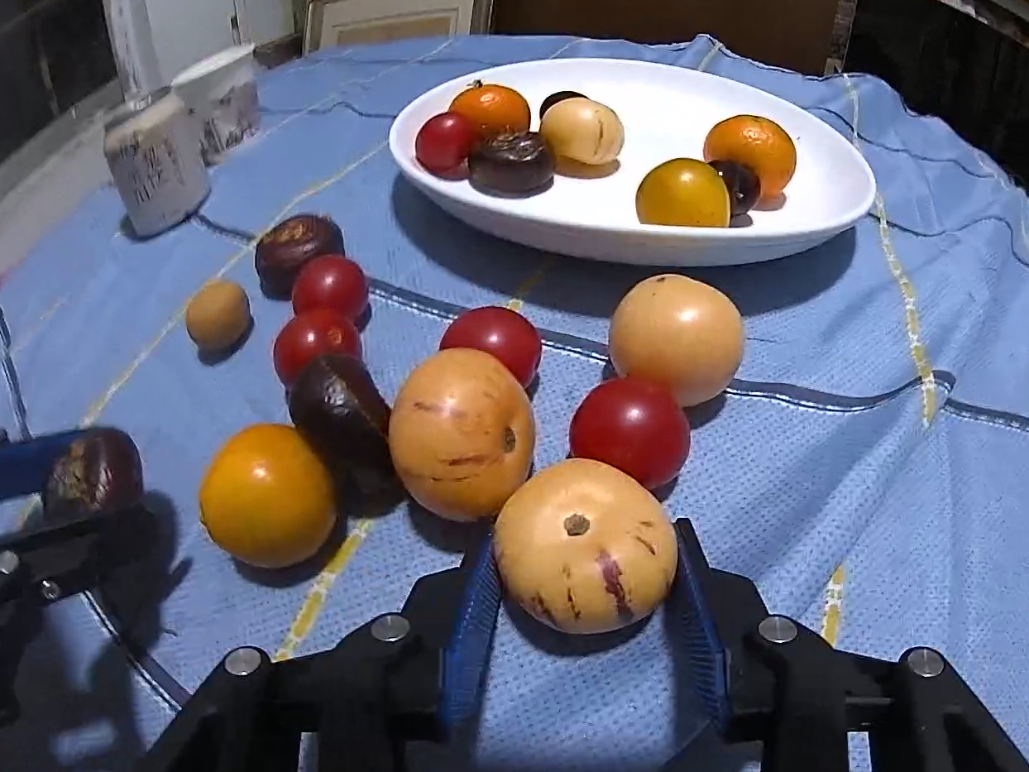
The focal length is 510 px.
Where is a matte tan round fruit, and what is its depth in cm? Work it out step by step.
Pixel: (677, 335)
Edge pixels: (618, 306), (737, 367)
Size in pixels = √((737 - 618)² + (367 - 306)²) = 134 px
Real size ≈ 3.9 cm
Distance from the camera = focal length · real size / size in pixels = 510 · 3.9 / 134 = 14.8 cm
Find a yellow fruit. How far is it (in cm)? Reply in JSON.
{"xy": [268, 496], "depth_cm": 10.3}
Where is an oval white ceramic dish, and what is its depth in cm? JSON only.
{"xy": [667, 107], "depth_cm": 31.1}
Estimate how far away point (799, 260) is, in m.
0.221
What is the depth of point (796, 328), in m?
0.191
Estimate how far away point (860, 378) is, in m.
0.167
